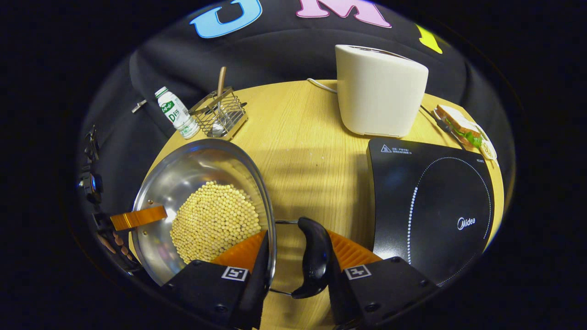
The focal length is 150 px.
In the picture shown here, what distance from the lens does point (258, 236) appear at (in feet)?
0.394

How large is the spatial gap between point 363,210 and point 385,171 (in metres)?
0.064

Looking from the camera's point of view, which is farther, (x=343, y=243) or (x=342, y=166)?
(x=342, y=166)

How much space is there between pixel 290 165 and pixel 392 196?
154 millimetres

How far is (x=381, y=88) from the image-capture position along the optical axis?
145 mm

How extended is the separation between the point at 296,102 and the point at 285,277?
400mm

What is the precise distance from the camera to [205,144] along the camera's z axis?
7.13 inches

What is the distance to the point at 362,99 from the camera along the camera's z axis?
6.92 inches

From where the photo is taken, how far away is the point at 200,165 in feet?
0.674

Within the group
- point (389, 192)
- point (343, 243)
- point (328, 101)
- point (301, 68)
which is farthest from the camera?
point (301, 68)

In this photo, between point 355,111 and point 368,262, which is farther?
point 355,111

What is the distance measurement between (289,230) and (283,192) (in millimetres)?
61

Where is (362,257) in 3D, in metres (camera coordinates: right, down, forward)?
(0.047, 0.071, 0.078)

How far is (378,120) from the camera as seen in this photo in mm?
194

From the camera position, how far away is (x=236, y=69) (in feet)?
1.561

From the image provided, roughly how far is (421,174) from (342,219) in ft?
0.378

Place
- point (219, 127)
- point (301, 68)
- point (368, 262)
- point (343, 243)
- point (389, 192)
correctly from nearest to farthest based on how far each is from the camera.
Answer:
1. point (368, 262)
2. point (343, 243)
3. point (389, 192)
4. point (219, 127)
5. point (301, 68)

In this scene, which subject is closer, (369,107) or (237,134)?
(369,107)

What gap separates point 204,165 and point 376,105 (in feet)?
0.919

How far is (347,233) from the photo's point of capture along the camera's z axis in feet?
0.508

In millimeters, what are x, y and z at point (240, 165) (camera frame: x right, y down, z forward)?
(-68, -4, 174)

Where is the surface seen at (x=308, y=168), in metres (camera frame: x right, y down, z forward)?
(0.020, 0.001, 0.222)

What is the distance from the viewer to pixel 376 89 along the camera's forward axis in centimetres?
15.0
